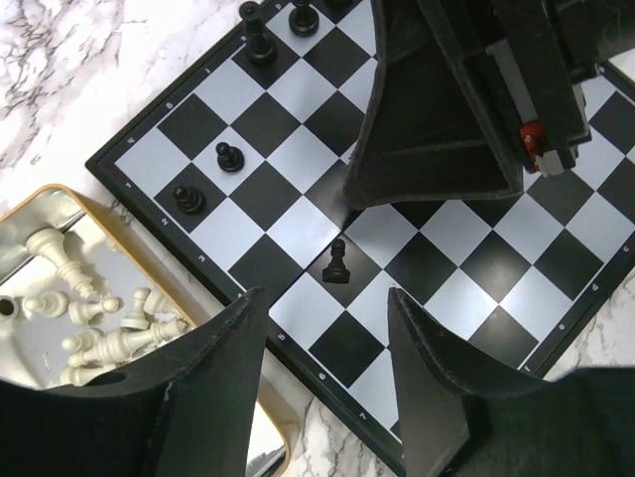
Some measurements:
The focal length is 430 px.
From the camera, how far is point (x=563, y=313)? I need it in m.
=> 0.241
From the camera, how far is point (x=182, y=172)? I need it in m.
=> 0.264
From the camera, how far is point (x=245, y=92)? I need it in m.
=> 0.271
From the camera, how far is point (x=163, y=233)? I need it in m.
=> 0.258
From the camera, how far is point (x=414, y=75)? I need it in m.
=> 0.140
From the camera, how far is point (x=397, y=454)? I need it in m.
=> 0.233
